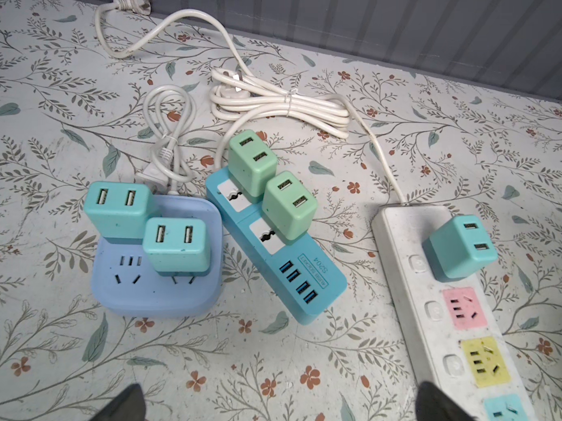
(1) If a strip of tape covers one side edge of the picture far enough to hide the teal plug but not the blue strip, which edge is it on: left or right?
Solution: Right.
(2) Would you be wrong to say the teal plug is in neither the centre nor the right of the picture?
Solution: Yes.
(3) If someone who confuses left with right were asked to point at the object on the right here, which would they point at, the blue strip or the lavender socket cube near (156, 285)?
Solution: The lavender socket cube.
